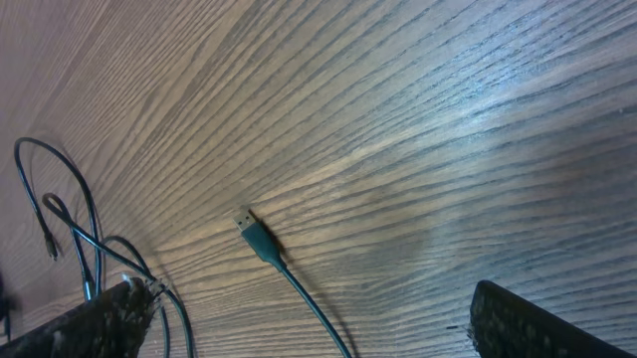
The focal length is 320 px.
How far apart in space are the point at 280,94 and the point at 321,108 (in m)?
0.03

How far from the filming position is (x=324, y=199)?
0.19m

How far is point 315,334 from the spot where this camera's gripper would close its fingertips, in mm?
137

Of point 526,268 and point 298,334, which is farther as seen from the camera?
point 298,334

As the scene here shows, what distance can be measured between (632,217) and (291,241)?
0.546ft

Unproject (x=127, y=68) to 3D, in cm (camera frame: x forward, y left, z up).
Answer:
(27.8, 16.3, 9.5)

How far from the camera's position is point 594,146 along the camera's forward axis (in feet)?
0.41

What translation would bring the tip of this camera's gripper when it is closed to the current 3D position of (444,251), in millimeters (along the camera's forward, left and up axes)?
(68, -65, -2)

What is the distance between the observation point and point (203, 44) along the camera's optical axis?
0.23 metres

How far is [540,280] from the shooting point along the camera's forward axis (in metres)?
0.14

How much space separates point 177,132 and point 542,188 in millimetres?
242

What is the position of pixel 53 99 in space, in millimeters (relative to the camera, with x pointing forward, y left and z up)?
(361, 296, 88)

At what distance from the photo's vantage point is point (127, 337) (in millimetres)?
82

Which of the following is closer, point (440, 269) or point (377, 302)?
point (440, 269)

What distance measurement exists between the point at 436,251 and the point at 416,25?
11.2 centimetres

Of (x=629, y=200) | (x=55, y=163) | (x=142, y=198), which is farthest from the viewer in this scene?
(x=55, y=163)

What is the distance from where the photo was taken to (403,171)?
167 mm

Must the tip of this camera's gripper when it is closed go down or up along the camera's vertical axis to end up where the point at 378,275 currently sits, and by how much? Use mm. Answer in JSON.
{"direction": "down", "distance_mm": 21}

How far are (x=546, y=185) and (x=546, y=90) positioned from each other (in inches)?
1.55

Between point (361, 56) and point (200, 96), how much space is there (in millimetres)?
128

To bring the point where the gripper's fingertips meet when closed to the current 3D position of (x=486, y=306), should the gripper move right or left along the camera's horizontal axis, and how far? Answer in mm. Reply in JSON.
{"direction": "right", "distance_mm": 47}

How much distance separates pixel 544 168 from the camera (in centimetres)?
13.6

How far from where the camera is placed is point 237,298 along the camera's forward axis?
24.8 centimetres

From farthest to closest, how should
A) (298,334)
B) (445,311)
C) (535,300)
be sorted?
(298,334), (445,311), (535,300)

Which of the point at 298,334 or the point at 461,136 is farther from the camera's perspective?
the point at 298,334

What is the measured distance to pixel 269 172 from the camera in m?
0.21

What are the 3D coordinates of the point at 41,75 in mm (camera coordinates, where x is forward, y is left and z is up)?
(367, 315, 117)
